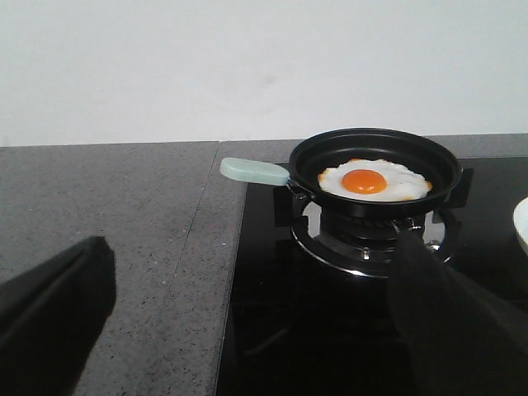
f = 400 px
If I'm looking through this camera, how far away is the pale green handle seen at [239, 169]?
[1] 72 mm
[2] 339 mm
[3] 735 mm
[4] 156 mm
[2]
How long is it, the pale green handle seen at [239, 169]?
[1] 22 mm
[2] 63 mm
[3] 13 mm
[4] 38 mm
[2]
